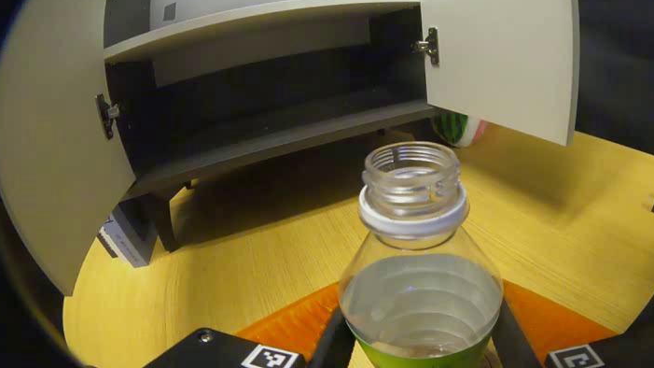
In this photo, of the point at x=560, y=206 and the cabinet at x=266, y=49, the one closer to the camera is the point at x=560, y=206.
The direct distance between the point at x=363, y=301 and the cabinet at x=266, y=49 works out to 55.6 centimetres.
Weighing the point at x=641, y=247 against the bottle at x=421, y=301 for camera distance, the nearer is the bottle at x=421, y=301.
The estimated depth of the point at x=635, y=268 from the camera is 16.3 centimetres.
